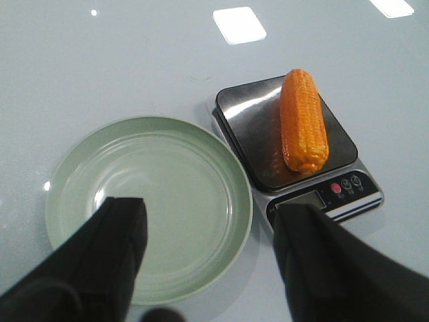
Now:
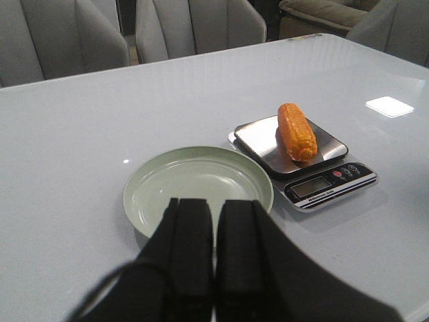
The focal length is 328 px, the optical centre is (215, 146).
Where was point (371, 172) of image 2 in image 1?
[377, 189]
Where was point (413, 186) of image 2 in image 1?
[416, 208]
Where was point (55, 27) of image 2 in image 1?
out of view
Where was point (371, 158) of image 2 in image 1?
[377, 156]
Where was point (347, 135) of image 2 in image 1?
[356, 112]
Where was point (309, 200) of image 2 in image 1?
hidden
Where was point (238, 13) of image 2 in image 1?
out of view
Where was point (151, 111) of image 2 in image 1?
[106, 27]
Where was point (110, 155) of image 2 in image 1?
[38, 102]
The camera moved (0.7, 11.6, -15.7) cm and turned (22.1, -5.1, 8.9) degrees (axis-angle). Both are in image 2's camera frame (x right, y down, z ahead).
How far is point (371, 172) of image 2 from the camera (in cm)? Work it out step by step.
In image 1: (377, 189)
Lens distortion: small
With the camera's turn undone = (377, 189) rotated by (-22.1, 5.1, -8.9) degrees = (456, 303)
Disparity in y = 303 - 172 = 131 px
Pixels from centre = 303 - 146 = 157 px
Depth = (focal length * move down - pixels from centre * move ahead) / disparity = (328 * 11.6 - 157 * (-15.7)) / 131 = (3804.8 - (-2464.9)) / 131 = 6269.7 / 131 = 47.9 cm
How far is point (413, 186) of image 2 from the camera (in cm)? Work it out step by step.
In image 1: (416, 208)
Lens distortion: small
With the camera's turn undone = (416, 208) rotated by (-22.1, 5.1, -8.9) degrees = (514, 322)
Disparity in y = 322 - 186 = 136 px
Pixels from centre = 322 - 146 = 176 px
Depth = (focal length * move down - pixels from centre * move ahead) / disparity = (328 * 11.6 - 176 * (-15.7)) / 136 = (3804.8 - (-2763.2)) / 136 = 6568 / 136 = 48.3 cm
